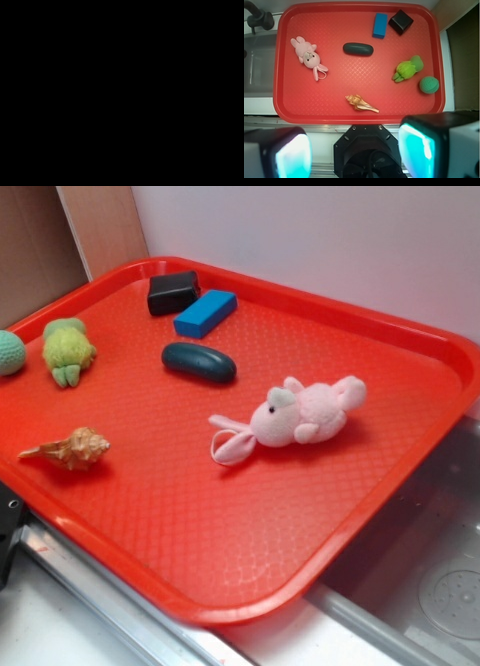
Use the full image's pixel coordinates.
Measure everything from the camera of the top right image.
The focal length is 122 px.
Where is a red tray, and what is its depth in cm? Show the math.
Pixel: (285, 96)
Opposite edges: (275, 62), (442, 62)
Size in pixels = 442 − 275 = 167 px
Actual size ≈ 40.3 cm
Depth = focal length × actual size / size in pixels = 122 × 40.3 / 167 = 29.4 cm
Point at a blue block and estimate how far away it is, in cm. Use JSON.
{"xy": [379, 25], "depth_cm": 28.9}
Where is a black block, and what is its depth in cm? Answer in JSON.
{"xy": [400, 21], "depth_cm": 28.3}
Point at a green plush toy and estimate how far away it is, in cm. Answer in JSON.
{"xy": [407, 68], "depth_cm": 26.4}
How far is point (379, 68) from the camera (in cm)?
29.4
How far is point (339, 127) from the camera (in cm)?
28.4
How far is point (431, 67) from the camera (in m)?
0.296
